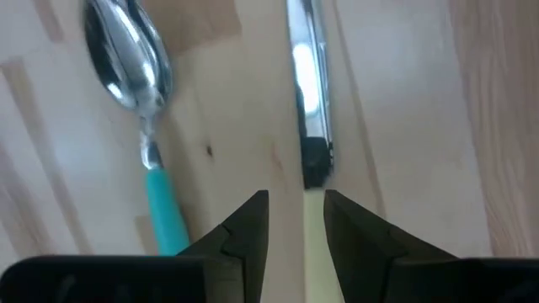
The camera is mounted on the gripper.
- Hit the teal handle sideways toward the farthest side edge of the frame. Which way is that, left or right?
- Right
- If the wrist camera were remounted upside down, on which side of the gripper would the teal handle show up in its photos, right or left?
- Right
